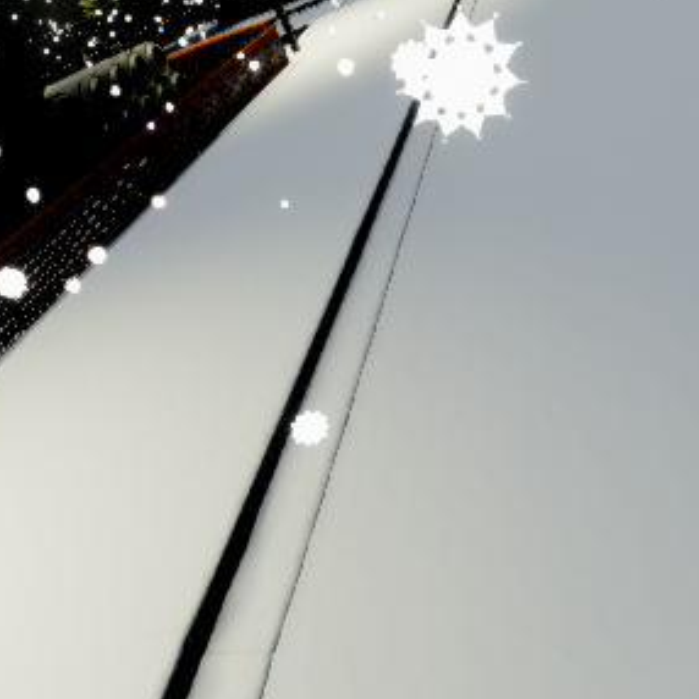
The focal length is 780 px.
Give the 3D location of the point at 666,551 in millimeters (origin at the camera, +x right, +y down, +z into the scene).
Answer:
(1489, 957, 3595)

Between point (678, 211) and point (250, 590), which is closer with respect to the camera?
point (250, 590)

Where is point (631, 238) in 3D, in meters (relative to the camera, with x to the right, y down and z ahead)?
(2.26, -0.87, 6.33)

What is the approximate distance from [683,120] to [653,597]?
19.8 ft

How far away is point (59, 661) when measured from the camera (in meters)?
4.16

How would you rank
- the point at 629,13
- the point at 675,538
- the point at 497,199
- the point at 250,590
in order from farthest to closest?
the point at 629,13 > the point at 497,199 > the point at 250,590 > the point at 675,538

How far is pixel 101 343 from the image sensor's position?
27.1 feet

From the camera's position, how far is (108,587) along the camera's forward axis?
179 inches

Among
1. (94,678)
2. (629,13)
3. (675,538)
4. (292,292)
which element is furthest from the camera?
(629,13)

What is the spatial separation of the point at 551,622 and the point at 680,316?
8.37ft

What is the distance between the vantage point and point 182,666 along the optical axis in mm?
3893

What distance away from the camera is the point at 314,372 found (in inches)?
248

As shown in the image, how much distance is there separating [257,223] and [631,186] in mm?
4479

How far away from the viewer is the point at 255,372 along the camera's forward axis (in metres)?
6.25

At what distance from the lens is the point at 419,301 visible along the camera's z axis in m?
6.82

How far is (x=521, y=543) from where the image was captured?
3.99m

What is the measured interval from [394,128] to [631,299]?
20.0ft

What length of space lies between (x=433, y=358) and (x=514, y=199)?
2.75 m

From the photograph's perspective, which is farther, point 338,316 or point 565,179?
point 565,179

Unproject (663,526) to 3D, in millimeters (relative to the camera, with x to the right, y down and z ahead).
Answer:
(1527, 871, 3725)

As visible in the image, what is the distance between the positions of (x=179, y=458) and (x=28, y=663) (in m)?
1.72

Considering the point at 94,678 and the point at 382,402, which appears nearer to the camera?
the point at 94,678

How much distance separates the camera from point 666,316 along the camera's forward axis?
522 centimetres
